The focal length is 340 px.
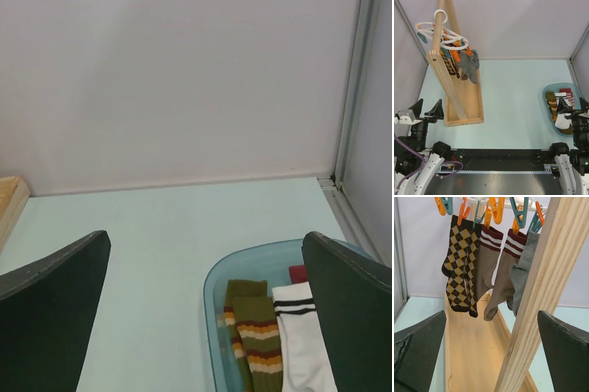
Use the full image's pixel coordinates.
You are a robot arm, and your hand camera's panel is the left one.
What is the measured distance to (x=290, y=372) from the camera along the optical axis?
0.396 m

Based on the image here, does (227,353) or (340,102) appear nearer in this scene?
(227,353)

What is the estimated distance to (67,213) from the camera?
29.74 inches

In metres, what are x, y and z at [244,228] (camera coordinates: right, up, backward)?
(0.095, -0.064, -0.664)

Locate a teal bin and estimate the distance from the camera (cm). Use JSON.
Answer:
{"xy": [217, 334], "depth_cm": 40.5}

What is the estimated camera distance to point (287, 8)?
0.610 meters

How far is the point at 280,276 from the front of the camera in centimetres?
51.8

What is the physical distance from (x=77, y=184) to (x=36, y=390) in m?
0.813

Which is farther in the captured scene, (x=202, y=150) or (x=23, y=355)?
(x=202, y=150)

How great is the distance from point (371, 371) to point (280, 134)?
71.4cm

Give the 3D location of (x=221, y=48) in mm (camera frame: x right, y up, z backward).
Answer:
(50, 288, -654)

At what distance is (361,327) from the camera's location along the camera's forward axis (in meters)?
0.091

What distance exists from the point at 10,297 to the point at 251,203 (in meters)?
0.668

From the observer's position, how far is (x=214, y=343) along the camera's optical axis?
395mm

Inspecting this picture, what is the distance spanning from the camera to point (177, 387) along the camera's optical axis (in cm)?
43.2

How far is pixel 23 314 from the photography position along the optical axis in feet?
0.270

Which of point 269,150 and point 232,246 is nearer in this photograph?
point 232,246

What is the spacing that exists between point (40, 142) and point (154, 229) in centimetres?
35.2
